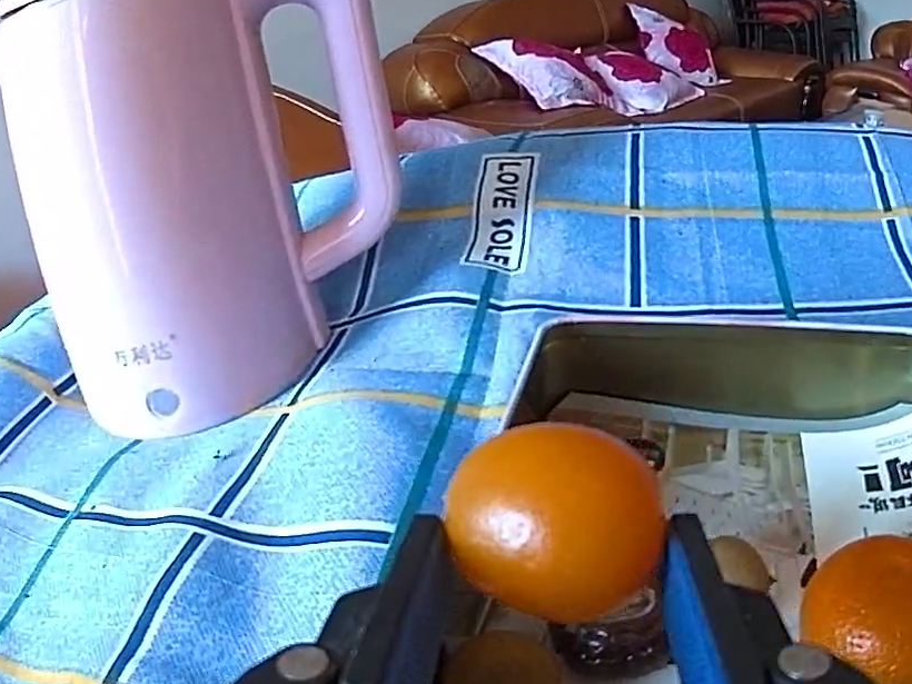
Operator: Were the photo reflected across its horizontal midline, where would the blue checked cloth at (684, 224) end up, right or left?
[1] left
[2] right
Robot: 2
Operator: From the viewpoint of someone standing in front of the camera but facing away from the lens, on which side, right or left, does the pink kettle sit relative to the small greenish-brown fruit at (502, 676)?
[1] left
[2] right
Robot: 1
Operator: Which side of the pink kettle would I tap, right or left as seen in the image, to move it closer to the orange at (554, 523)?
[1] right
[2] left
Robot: 2
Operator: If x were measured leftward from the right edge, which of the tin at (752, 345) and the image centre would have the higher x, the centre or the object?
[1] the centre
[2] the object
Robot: 1
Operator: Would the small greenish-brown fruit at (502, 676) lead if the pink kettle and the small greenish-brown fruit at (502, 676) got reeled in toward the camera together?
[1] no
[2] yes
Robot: 2
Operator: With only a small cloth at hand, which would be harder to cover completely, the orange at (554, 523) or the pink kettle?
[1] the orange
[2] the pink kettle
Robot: 2
